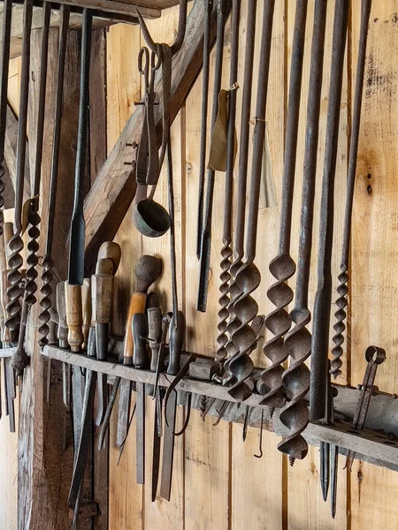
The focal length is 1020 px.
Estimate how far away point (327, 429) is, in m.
1.552
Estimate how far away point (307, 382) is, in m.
1.310
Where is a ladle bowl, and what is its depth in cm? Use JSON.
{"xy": [150, 218], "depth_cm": 167.8}
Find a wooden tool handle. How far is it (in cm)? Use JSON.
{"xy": [128, 336], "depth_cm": 196.1}
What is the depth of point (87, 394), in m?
2.052
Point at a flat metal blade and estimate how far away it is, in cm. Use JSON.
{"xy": [168, 448], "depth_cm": 189.0}
